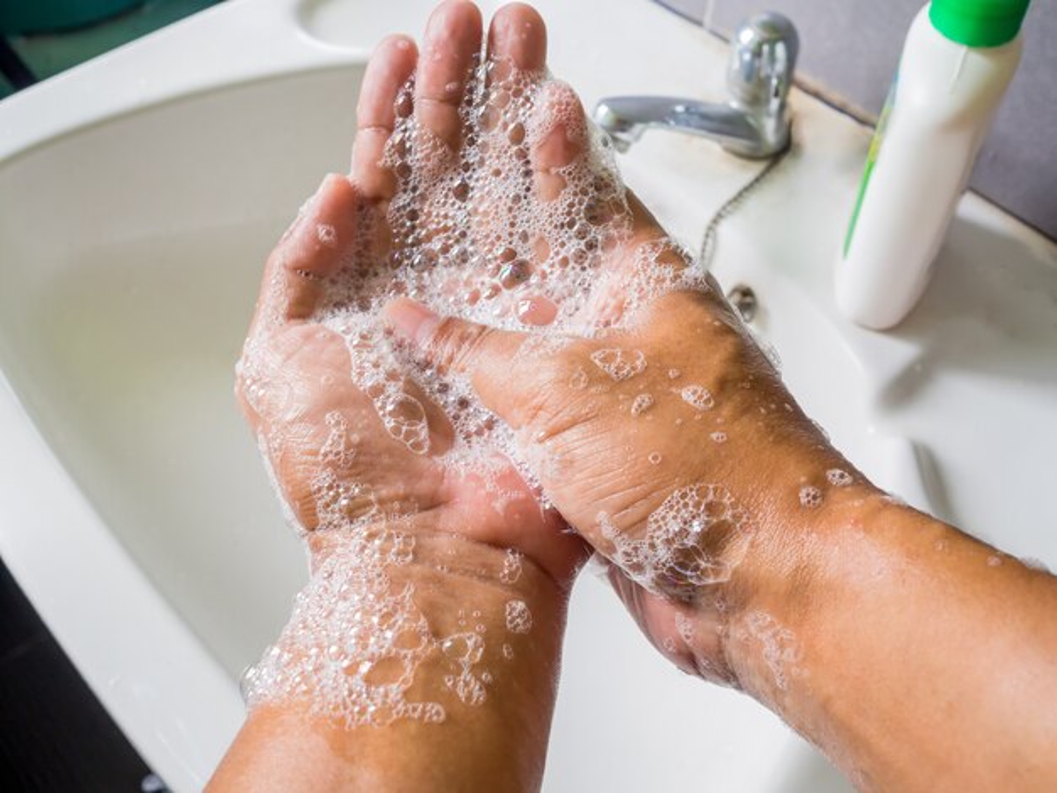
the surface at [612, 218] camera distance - 847 millimeters
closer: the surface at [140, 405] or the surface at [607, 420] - The surface at [607, 420]
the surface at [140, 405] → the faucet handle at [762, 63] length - 461 millimeters
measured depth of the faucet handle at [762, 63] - 879 millimeters
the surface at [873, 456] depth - 836 millimeters
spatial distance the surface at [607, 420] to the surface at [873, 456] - 174 millimeters
